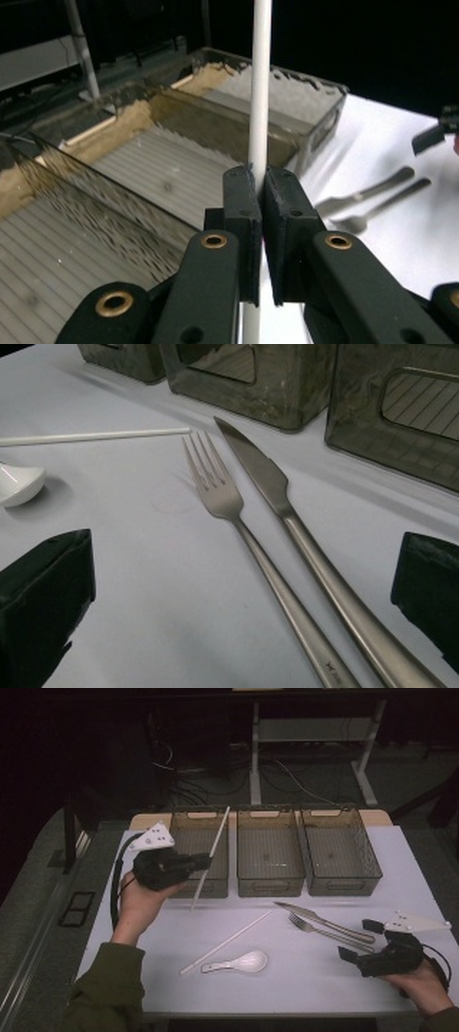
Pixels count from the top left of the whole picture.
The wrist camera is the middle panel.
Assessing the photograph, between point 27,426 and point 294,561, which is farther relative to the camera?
point 27,426

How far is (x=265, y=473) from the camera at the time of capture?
8.02 inches

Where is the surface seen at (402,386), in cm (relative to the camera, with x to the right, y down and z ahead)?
(13.6, -10.3, 25.4)

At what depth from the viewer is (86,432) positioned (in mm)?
277

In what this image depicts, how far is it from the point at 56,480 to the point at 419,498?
0.809 feet

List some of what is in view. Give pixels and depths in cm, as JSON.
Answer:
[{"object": "fork", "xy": [223, 496], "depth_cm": 19.7}]

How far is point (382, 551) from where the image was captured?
0.158m

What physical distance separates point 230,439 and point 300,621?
146 mm

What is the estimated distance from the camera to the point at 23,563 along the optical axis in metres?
0.065

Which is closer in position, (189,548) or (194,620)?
(194,620)

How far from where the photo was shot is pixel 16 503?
21.0cm

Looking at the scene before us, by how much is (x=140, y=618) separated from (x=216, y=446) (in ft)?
0.452

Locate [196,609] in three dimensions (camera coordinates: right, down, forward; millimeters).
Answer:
(-16, 45, 150)

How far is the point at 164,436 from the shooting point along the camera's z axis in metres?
0.254

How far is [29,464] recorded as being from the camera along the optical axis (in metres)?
0.255

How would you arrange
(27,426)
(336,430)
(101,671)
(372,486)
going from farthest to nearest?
(27,426)
(336,430)
(372,486)
(101,671)

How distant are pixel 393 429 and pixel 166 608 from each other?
159 millimetres

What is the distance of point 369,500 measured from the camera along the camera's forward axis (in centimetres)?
18.0
